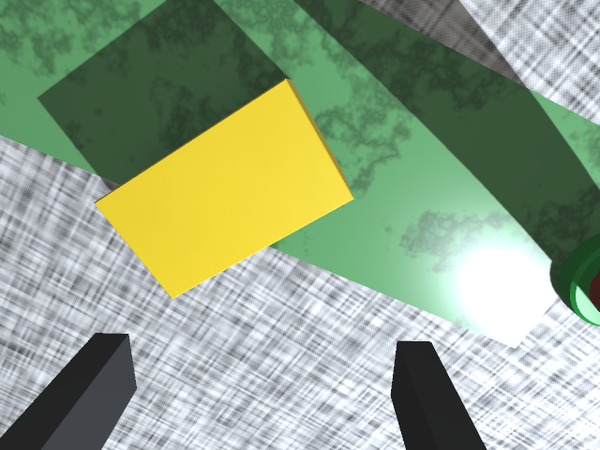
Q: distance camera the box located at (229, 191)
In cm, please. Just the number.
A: 23.2
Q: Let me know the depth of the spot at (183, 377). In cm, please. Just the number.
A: 39.1
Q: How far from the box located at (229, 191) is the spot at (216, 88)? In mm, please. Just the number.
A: 105
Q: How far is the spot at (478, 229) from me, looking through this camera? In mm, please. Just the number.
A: 325
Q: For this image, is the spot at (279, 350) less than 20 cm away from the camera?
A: no
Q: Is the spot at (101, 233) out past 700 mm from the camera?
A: no
